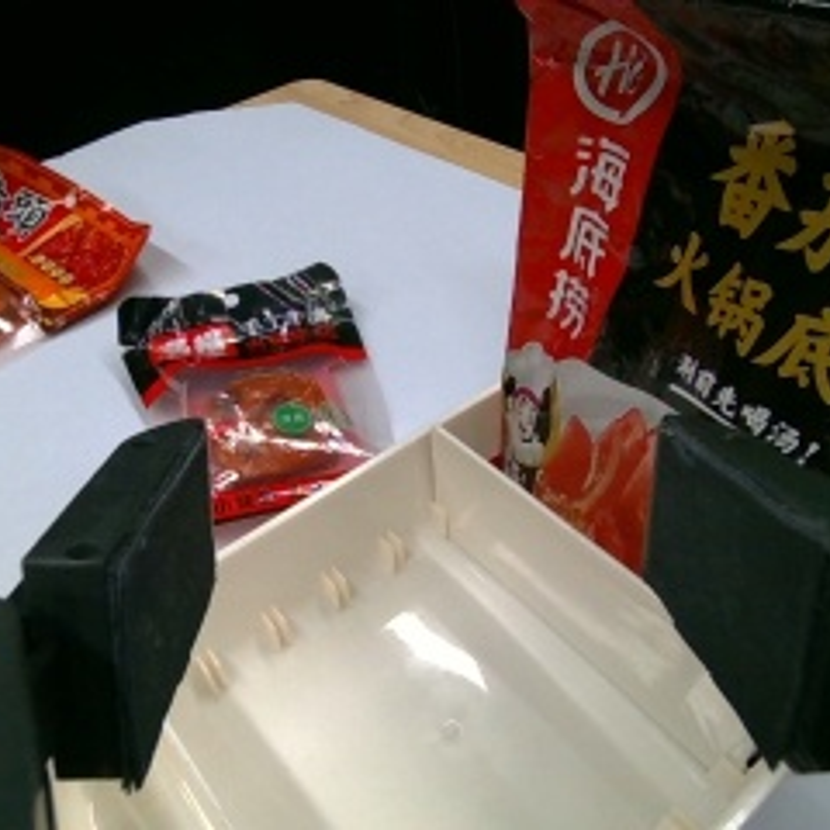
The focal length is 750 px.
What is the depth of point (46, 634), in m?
0.07
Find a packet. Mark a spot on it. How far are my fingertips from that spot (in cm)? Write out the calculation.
Where the fingertips would meet: at (424, 458), depth ~ 11.2 cm
Packet: at (240, 354), depth ~ 36.6 cm
Forward = object depth - fingertip depth = 36.6 - 11.2 = 25.4 cm
Right of the fingertips ~ -6.9 cm
Down from the fingertips ~ -3.6 cm
Distance = sqrt(forward**2 + right**2 + down**2) = sqrt(25.4**2 + (-6.9)**2 + (-3.6)**2) = 26.6 cm
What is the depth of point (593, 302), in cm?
21.8
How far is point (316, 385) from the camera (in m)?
0.34
